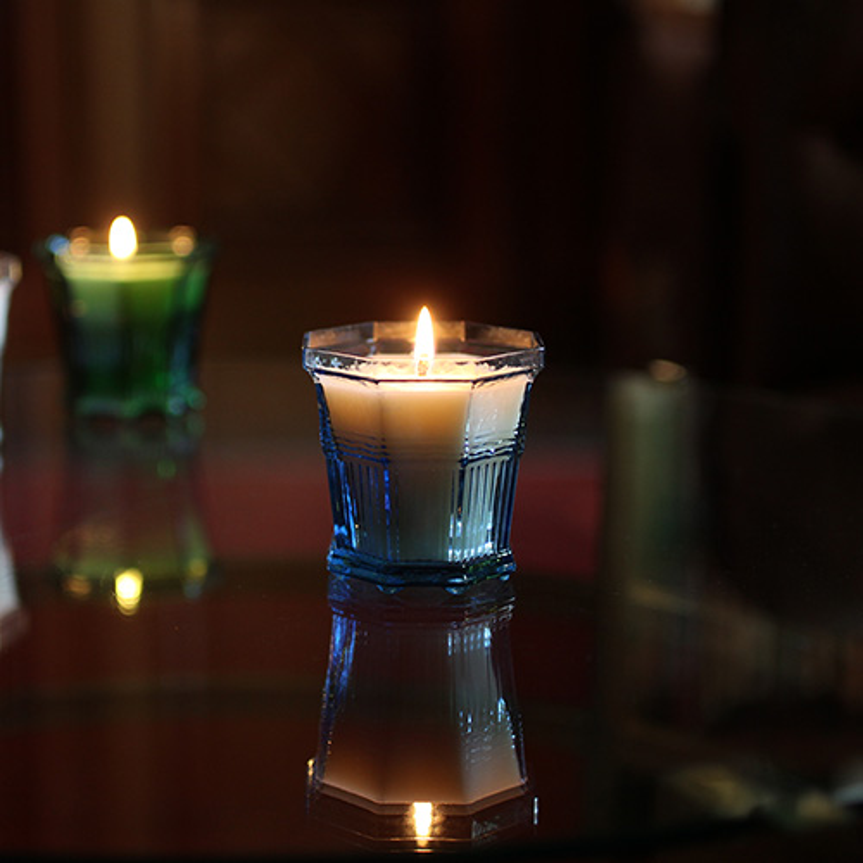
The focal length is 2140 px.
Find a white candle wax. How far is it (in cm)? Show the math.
Location: (427, 447)
Endpoints: (409, 358), (437, 560)
Size in the image = sqrt((437 - 409)**2 + (560 - 358)**2) = 204 px
Physical size ~ 6.1 cm
Distance from the camera = focal length * physical size / size in the image = 2140 * 6.1 / 204 = 64.0 cm
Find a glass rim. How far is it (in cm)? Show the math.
Location: (401, 344)
Endpoints: (302, 349), (544, 349)
Size in the image = 544 - 302 = 242 px
Physical size ~ 8.0 cm
Distance from the camera = focal length * physical size / size in the image = 2140 * 8.0 / 242 = 70.7 cm
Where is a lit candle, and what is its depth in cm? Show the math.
Location: (422, 442)
Endpoints: (422, 577), (425, 311)
Size in the image = sqrt((425 - 422)**2 + (577 - 311)**2) = 266 px
Physical size ~ 8.1 cm
Distance from the camera = focal length * physical size / size in the image = 2140 * 8.1 / 266 = 65.2 cm
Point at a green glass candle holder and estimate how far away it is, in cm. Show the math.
Location: (128, 321)
Endpoints: (106, 237), (144, 415)
Size in the image = sqrt((144 - 106)**2 + (415 - 237)**2) = 182 px
Physical size ~ 7.6 cm
Distance from the camera = focal length * physical size / size in the image = 2140 * 7.6 / 182 = 89.4 cm
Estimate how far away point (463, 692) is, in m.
0.583
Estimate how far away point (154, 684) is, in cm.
59.4
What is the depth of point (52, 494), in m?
0.784
